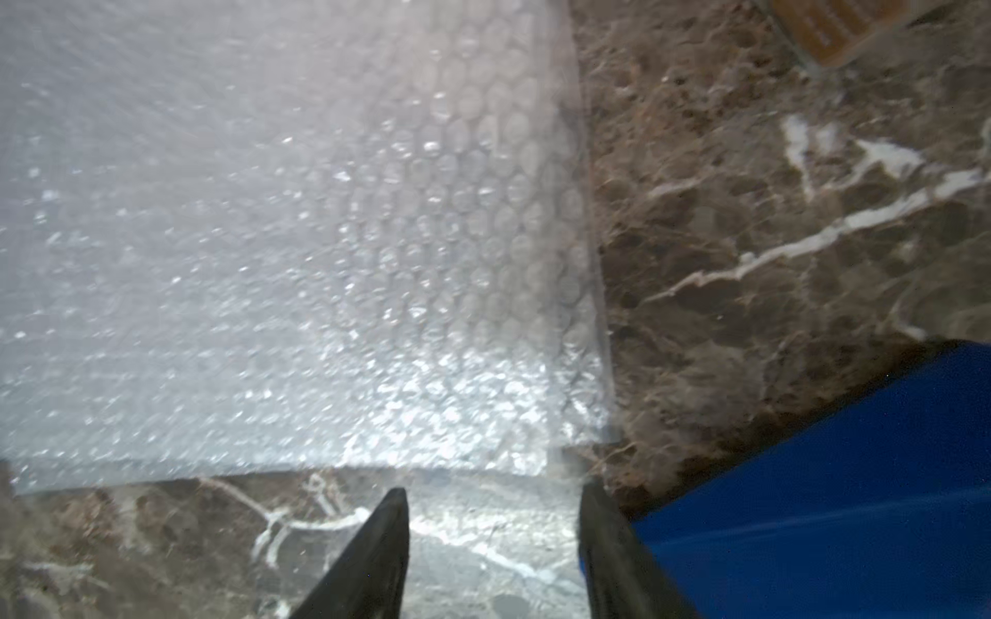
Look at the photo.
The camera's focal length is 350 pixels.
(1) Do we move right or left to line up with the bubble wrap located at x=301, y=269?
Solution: Left
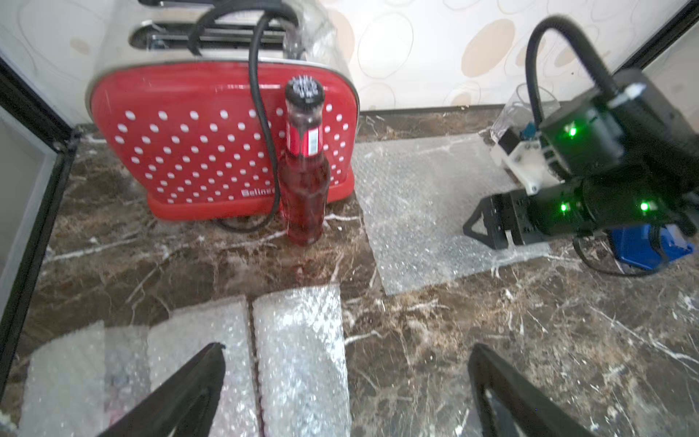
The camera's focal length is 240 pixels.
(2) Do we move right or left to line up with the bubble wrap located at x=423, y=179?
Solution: Right
